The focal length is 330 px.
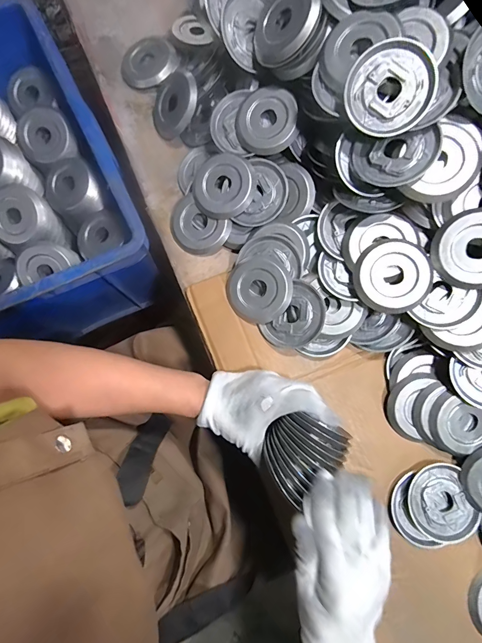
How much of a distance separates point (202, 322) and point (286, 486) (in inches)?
8.53

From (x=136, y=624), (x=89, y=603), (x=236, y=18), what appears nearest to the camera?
(x=89, y=603)

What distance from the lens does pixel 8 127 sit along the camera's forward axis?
52.8 cm

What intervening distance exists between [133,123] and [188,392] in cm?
41.3

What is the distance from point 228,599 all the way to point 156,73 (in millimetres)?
750

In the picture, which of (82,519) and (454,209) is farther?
(454,209)

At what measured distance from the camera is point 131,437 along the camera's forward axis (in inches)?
16.38

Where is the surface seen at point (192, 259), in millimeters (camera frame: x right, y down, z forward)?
(-66, -86, 457)

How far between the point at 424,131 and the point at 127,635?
19.59 inches

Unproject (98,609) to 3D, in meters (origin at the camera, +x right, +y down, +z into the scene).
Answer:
(-0.084, 0.170, 0.195)

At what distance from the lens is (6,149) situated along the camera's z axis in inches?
18.99

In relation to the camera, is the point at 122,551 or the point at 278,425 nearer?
the point at 122,551

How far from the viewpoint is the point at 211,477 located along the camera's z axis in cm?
47.7

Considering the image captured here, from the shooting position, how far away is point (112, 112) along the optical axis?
0.499 meters

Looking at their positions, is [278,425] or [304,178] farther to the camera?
[304,178]

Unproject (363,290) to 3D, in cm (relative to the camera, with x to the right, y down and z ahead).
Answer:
(14.3, -3.6, 38.6)

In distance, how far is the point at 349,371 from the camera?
1.406 ft

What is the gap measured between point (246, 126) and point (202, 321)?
0.262 metres

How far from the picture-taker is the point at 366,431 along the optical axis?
1.372ft

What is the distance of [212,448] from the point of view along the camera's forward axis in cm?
49.5

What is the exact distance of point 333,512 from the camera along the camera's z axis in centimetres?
31.1

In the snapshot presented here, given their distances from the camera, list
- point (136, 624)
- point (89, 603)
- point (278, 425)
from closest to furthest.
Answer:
1. point (89, 603)
2. point (136, 624)
3. point (278, 425)

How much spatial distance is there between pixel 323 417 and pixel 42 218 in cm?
46.1
